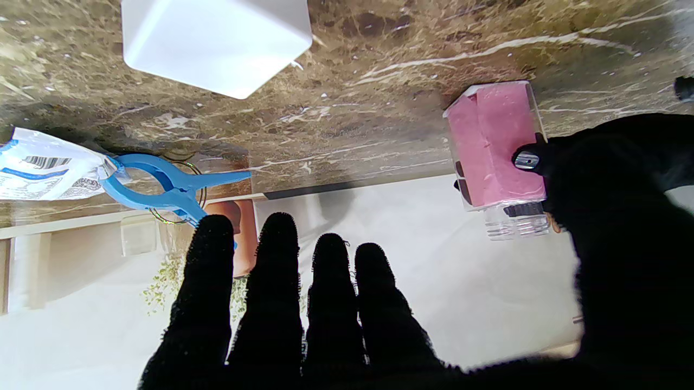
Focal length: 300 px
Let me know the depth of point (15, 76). About 0.155 meters.
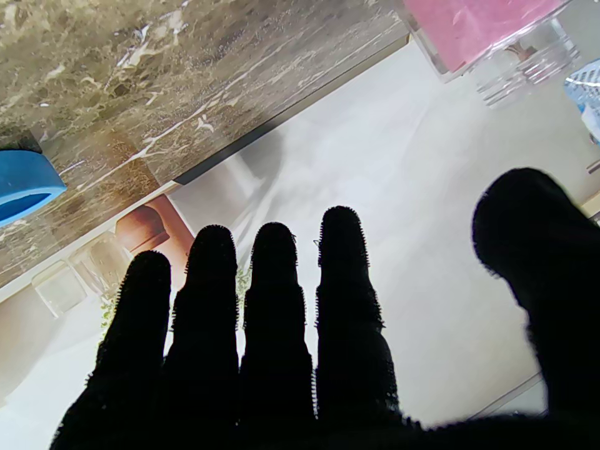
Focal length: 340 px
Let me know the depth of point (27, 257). About 0.384 meters.
